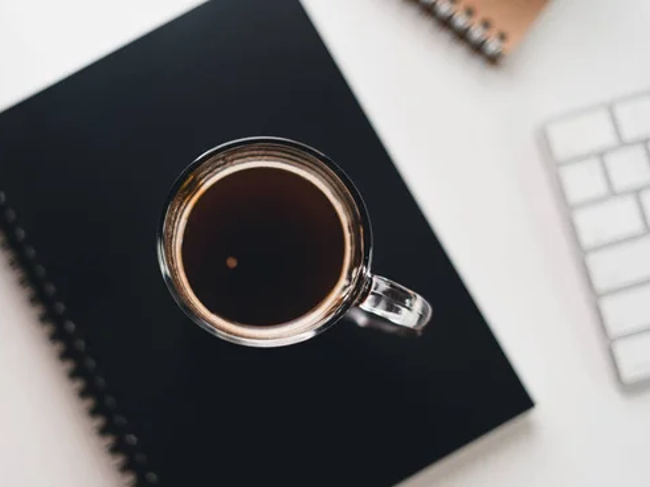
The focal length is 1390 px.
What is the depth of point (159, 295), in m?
0.570
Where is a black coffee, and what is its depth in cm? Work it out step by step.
Position in the image: (262, 246)
Endpoints: (185, 270), (340, 222)
Apparent span = √((340 - 185)² + (270 - 222)²) = 162 px
True span ≈ 6.2 cm
Distance = focal length · true span / apparent span = 1390 · 6.2 / 162 = 53.2 cm
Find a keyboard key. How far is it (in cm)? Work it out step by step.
Position in the image: (581, 134)
Endpoints: (550, 143), (613, 125)
Apparent span = √((613 - 550)² + (143 - 125)²) = 66 px
True span ≈ 2.7 cm
Distance = focal length · true span / apparent span = 1390 · 2.7 / 66 = 56.9 cm
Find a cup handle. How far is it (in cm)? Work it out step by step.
Position in the image: (395, 306)
Endpoints: (368, 294), (429, 319)
Apparent span = √((429 - 368)² + (319 - 294)²) = 66 px
True span ≈ 2.4 cm
Distance = focal length · true span / apparent span = 1390 · 2.4 / 66 = 50.5 cm
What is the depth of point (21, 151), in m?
0.573
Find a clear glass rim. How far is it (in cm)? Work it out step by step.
Position in the image: (297, 160)
Endpoints: (172, 187), (363, 295)
Apparent span = √((363 - 172)² + (295 - 187)²) = 219 px
True span ≈ 8.3 cm
Distance = focal length · true span / apparent span = 1390 · 8.3 / 219 = 52.7 cm
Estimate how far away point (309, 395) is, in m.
0.568
